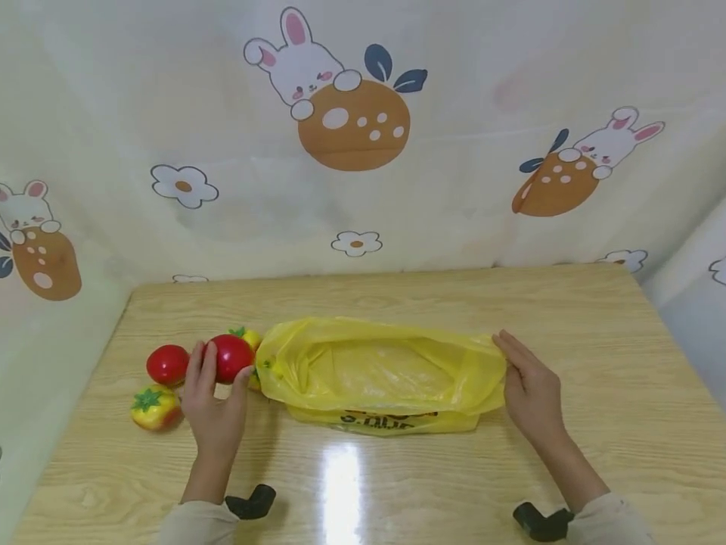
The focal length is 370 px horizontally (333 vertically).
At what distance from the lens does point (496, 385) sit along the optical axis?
0.536 metres

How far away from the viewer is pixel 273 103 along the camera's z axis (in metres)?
0.406

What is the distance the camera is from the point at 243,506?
41.8cm

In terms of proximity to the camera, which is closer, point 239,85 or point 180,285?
point 239,85

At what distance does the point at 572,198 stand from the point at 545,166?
96 mm

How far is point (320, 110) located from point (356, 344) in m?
0.410

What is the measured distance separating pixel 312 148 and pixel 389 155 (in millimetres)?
98

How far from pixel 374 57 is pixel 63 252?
22.66 inches

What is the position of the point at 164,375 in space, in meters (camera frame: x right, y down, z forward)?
(-0.325, 0.187, 0.591)

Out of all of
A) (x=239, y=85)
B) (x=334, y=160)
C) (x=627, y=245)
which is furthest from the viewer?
(x=627, y=245)

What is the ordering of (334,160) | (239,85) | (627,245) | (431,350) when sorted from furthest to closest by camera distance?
(627,245), (431,350), (334,160), (239,85)

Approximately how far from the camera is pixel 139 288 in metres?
0.741

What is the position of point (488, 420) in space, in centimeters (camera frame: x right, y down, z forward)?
(18.2, 23.9, 55.3)

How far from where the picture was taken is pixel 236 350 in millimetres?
509

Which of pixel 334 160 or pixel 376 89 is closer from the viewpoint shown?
pixel 376 89

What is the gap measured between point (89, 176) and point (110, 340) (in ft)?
1.218

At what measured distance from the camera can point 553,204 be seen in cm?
60.9

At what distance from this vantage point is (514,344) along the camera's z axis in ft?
1.631

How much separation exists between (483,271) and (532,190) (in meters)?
0.231

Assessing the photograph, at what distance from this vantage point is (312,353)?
0.630m

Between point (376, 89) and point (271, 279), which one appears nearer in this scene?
point (376, 89)

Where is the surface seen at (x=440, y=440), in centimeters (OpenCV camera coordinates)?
(11.2, 26.9, 54.4)

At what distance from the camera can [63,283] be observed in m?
0.573
